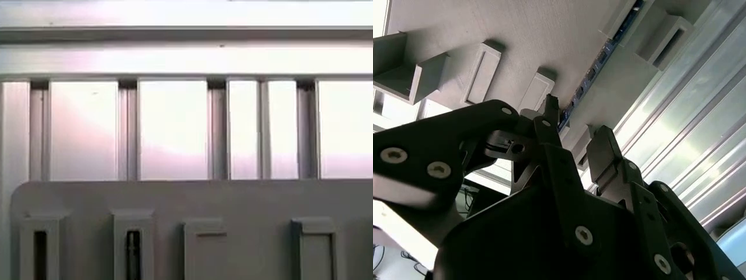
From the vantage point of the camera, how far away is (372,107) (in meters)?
0.24

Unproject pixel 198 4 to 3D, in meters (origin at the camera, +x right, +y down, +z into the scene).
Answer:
(0.004, -0.060, 0.232)

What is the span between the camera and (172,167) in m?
0.23

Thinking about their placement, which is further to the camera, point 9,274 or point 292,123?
point 292,123

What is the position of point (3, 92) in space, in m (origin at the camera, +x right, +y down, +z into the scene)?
(-0.082, -0.021, 0.218)

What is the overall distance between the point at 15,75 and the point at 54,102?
0.02 m

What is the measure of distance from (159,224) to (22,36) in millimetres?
104

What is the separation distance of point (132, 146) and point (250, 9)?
0.265 feet

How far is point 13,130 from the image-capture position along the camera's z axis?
0.712 ft

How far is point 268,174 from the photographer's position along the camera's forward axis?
23.2 centimetres

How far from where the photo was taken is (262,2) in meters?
0.24

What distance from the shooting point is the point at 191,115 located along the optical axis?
0.23m

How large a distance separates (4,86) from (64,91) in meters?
0.03

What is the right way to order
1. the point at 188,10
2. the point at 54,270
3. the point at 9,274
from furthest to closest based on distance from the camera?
the point at 188,10, the point at 9,274, the point at 54,270

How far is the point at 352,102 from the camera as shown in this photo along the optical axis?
24.1cm

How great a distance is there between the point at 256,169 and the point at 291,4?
0.07 metres

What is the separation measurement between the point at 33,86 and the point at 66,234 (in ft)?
0.23

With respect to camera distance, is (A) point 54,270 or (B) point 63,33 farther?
(B) point 63,33

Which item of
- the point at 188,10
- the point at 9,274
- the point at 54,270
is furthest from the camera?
the point at 188,10

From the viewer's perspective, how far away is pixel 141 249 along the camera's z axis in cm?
19.5

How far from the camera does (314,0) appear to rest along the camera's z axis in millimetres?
241

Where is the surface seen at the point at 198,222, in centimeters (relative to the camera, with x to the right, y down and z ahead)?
(0.4, 3.4, 21.2)

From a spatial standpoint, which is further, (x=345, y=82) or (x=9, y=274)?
(x=345, y=82)
